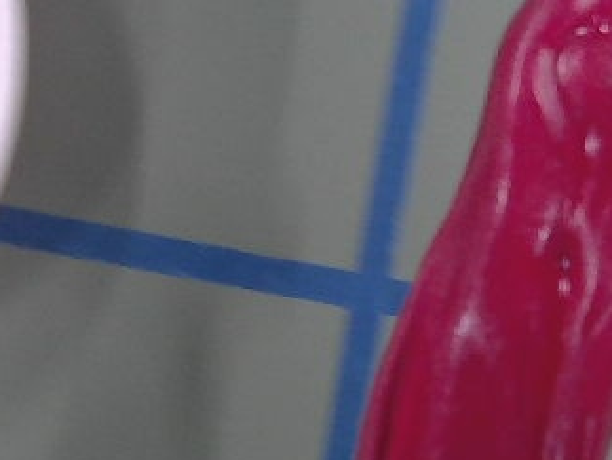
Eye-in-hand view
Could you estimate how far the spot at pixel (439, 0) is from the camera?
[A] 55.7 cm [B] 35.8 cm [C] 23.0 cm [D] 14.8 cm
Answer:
C
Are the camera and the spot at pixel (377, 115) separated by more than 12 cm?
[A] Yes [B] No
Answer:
A
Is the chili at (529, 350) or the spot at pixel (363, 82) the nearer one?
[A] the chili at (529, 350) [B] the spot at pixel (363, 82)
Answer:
A
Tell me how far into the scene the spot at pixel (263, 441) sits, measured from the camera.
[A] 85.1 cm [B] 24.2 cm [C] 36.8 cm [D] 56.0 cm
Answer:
B
